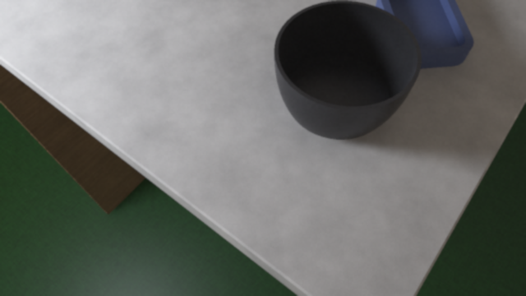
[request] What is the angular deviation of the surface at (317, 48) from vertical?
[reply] Approx. 17 deg
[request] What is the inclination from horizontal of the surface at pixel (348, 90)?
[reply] Approx. 0 deg
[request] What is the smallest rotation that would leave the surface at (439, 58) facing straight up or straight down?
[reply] Approx. 89 deg
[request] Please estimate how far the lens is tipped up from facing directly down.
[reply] Approx. 30 deg
